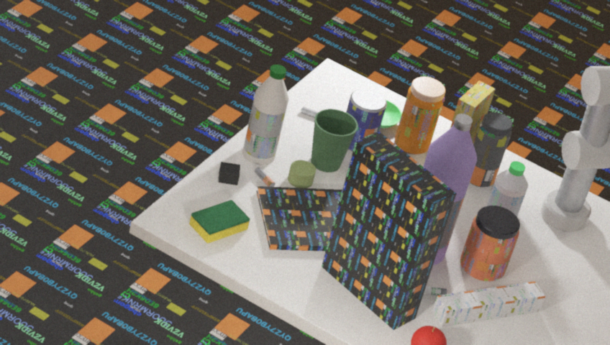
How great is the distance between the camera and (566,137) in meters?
3.261

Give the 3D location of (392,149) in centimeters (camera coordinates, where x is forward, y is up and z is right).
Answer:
(292.9, 4.0, 14.9)

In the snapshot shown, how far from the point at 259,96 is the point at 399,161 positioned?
41.9cm

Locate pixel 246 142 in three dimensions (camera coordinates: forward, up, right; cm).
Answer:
(329.4, 5.7, -11.3)

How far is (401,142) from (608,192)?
4.711ft

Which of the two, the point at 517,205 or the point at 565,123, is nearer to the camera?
the point at 517,205

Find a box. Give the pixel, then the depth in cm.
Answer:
(387, 229), 294.1 cm

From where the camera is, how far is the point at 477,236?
3116mm

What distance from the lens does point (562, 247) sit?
3290 mm

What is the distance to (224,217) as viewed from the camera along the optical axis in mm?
3119

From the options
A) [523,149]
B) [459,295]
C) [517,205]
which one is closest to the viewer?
[459,295]

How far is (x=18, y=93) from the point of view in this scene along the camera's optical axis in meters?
4.521

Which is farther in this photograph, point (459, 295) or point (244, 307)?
point (244, 307)

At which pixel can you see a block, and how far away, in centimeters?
(229, 173), 322.2 centimeters

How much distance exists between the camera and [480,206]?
3338 mm

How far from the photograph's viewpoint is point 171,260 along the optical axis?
13.560 ft

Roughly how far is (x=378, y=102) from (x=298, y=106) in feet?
0.655

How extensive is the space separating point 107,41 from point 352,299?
193.0 centimetres

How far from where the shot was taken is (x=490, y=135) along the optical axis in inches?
130.12
